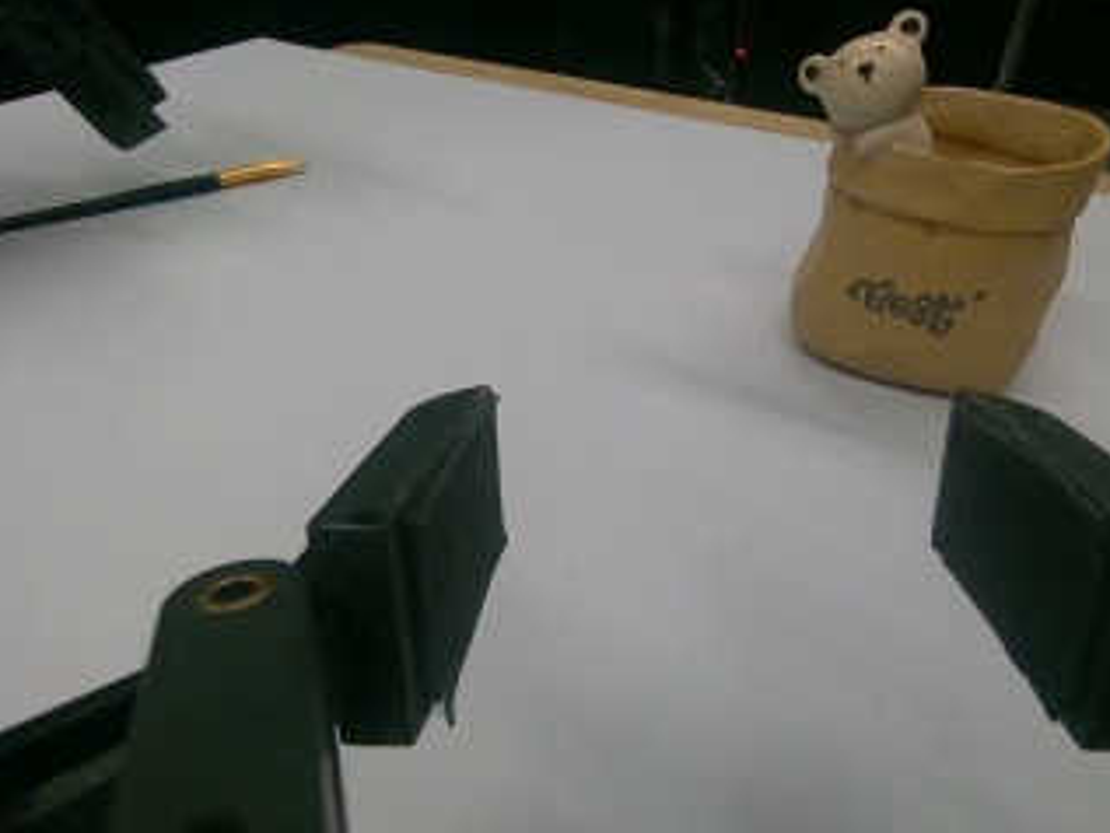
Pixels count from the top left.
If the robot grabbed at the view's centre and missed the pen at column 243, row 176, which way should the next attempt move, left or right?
left
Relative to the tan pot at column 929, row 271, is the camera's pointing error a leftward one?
yes
